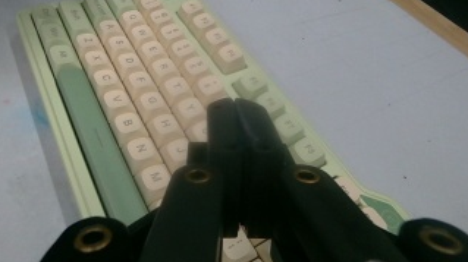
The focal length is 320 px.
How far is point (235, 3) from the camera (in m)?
0.33
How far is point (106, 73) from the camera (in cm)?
20.2
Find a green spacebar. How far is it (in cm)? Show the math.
Location: (121, 198)
Edges: (82, 150), (114, 136)
Size in pixels = sqrt((114 - 82)^2 + (150 - 136)^2) = 35 px
Actual size: about 1.8 cm
Distance from the camera = focal length * actual size / size in pixels = 320 * 1.8 / 35 = 16.5 cm
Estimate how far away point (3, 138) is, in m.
0.20
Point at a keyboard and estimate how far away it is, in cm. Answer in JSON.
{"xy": [138, 56], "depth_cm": 22.3}
